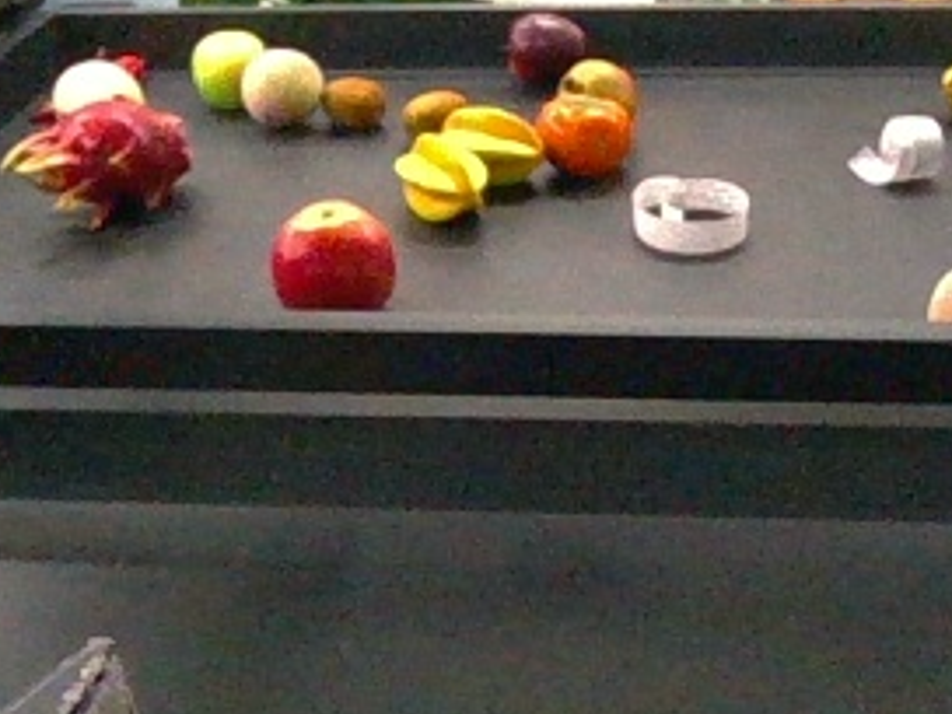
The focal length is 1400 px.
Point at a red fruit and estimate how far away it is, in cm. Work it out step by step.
Location: (106, 155)
Endpoints: (41, 184), (187, 135)
Size in the image = √((187 - 41)² + (184 - 135)²) = 154 px
Real size ≈ 13.2 cm
Depth = focal length · real size / size in the image = 1400 · 13.2 / 154 = 120.0 cm
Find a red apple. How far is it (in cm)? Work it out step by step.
Location: (330, 250)
Endpoints: (271, 255), (393, 255)
Size in the image = 393 - 271 = 122 px
Real size ≈ 9.1 cm
Depth = focal length · real size / size in the image = 1400 · 9.1 / 122 = 104.4 cm
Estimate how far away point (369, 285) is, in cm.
103.7
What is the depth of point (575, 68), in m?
1.462
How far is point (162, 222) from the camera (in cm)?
121.0
